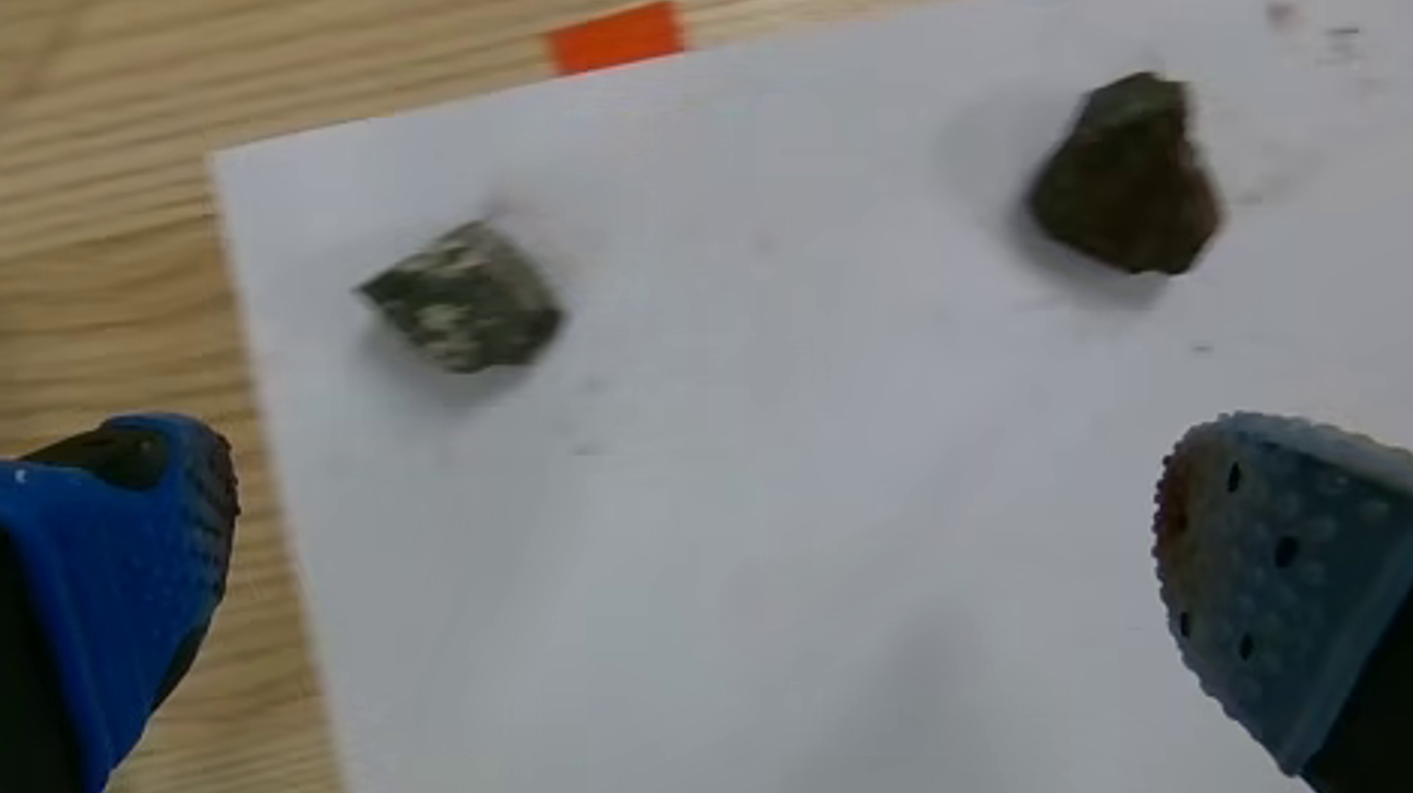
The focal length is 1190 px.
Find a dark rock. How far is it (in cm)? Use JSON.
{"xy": [1122, 179], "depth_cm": 16.1}
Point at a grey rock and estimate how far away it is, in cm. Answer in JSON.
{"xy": [459, 293], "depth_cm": 15.9}
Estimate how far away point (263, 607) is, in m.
0.186
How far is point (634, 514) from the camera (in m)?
0.183
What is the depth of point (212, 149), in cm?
18.2
